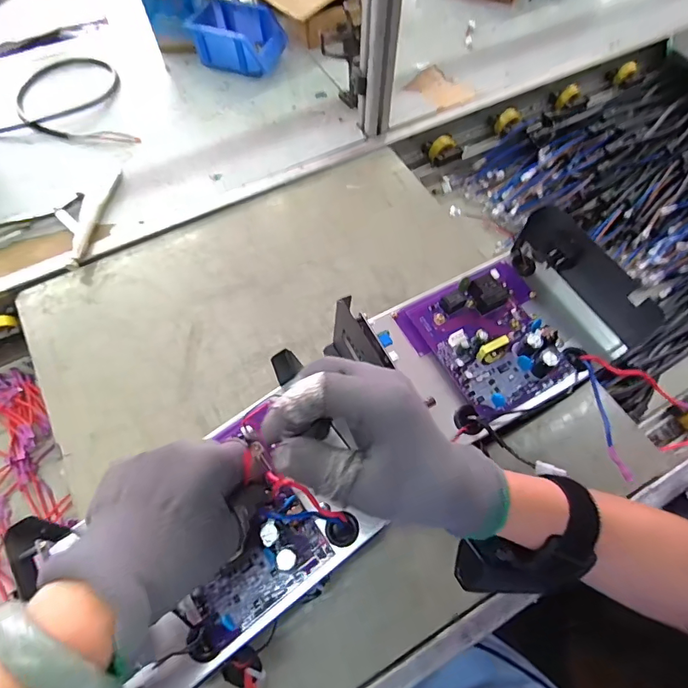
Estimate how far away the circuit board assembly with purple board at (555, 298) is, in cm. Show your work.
Edges: (334, 353), (590, 239)
Actual size: about 25.9 cm
Size in pixels = sqrt((590 - 334)^2 + (353 - 239)^2) = 280 px
Focal length: about 440 px
Depth = focal length * actual size / size in pixels = 440 * 25.9 / 280 = 40.7 cm
